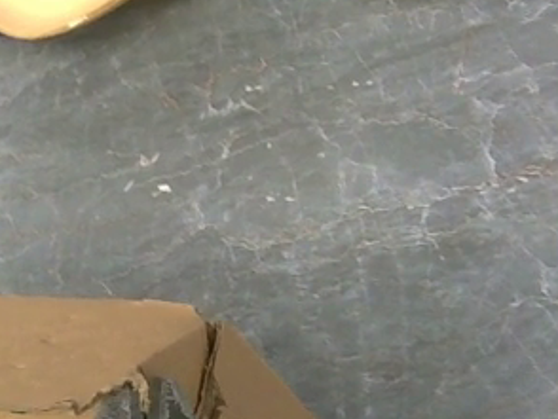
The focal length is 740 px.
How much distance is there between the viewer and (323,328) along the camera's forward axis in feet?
1.156

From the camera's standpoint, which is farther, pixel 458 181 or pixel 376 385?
pixel 458 181

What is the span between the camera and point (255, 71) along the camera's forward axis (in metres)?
0.438

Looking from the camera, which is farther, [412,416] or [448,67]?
[448,67]

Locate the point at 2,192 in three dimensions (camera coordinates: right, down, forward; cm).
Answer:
(-17.4, -1.2, 45.3)

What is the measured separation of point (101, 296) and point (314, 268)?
11.7 cm

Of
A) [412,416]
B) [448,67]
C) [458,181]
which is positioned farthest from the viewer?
[448,67]

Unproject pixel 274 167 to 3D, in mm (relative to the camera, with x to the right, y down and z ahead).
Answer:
(-4, -21, 403)

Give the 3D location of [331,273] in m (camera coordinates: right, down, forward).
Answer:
(0.024, 0.032, 0.365)

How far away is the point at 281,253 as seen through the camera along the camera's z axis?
377mm

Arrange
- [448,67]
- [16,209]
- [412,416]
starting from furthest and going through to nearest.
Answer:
[16,209] → [448,67] → [412,416]

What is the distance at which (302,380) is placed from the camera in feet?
1.125

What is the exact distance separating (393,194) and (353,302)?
58 millimetres

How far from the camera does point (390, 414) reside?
32.5cm

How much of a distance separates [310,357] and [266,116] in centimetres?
14.2

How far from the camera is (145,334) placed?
158mm

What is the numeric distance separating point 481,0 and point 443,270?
0.152 metres

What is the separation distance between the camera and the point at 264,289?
37.0 cm

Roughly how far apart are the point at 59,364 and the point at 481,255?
24.2cm

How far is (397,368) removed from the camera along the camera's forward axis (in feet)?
1.098

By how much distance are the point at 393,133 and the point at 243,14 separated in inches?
5.14

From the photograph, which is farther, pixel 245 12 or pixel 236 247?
pixel 245 12

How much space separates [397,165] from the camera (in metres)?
0.383
